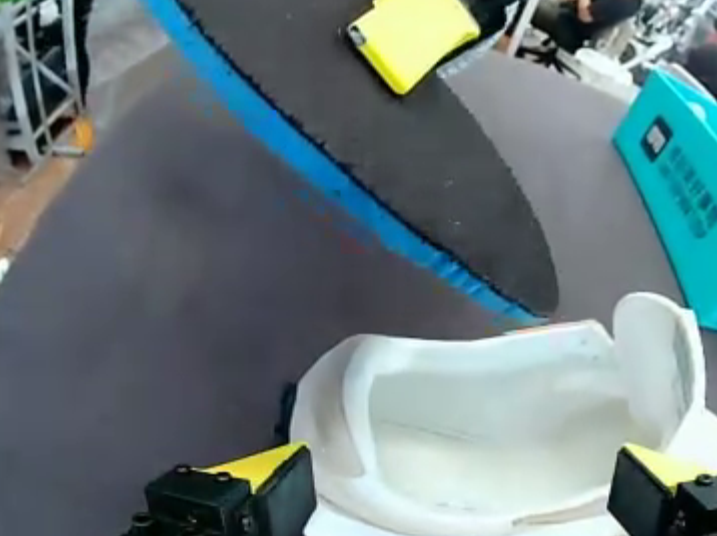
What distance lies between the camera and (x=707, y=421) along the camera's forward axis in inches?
7.37

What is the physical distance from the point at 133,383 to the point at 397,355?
17.9cm

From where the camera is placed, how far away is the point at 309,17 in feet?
0.252

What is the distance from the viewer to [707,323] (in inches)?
12.38

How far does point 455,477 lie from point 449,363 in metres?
0.064

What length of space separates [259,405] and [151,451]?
0.247 feet

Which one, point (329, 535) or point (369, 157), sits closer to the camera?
point (369, 157)

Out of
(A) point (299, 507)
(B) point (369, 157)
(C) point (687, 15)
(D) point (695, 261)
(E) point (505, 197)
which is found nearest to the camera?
(B) point (369, 157)

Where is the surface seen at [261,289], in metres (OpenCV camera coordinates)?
(-0.069, 0.014, 0.293)

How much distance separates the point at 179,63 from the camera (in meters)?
0.506

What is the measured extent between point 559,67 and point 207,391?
3.075m

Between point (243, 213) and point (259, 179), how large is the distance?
0.044 metres

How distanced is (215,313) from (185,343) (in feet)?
0.097

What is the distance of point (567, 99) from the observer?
61.9 cm

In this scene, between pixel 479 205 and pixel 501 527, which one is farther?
pixel 501 527

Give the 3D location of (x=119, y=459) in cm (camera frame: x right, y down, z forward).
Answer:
(-15.0, 10.5, 20.4)

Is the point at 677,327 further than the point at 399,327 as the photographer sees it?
No

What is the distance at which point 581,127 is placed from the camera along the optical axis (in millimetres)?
553

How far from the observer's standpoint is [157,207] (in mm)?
330

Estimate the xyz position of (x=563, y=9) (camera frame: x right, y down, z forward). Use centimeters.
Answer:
(124.0, -179.7, 220.6)

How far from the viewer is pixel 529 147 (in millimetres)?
473

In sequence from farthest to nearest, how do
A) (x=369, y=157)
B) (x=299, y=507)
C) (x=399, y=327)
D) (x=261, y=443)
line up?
1. (x=399, y=327)
2. (x=261, y=443)
3. (x=299, y=507)
4. (x=369, y=157)

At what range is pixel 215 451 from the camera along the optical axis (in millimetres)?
217
